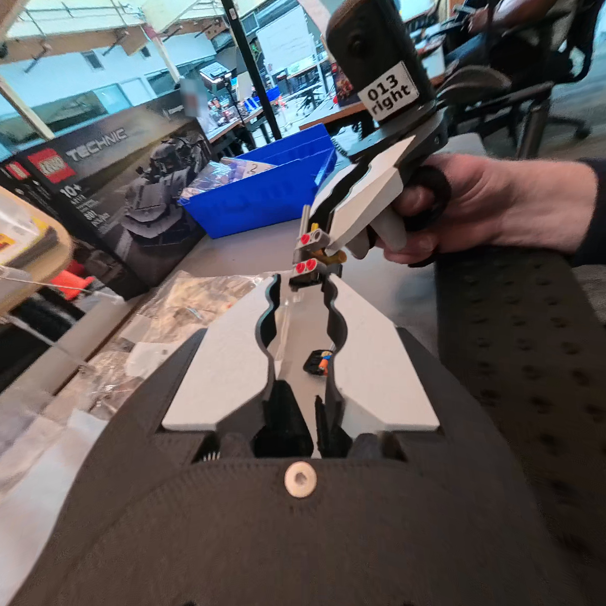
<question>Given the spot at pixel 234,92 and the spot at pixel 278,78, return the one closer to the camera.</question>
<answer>The spot at pixel 234,92, by the look of it.</answer>
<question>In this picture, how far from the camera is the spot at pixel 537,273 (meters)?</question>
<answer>That's 0.21 metres.</answer>
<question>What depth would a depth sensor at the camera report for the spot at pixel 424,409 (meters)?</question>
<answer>It's about 0.07 metres away.</answer>
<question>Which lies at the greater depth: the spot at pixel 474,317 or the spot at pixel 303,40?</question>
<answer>I'd go with the spot at pixel 303,40.</answer>
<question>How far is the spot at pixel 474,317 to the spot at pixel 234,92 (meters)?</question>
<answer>That's roughly 3.63 metres.</answer>
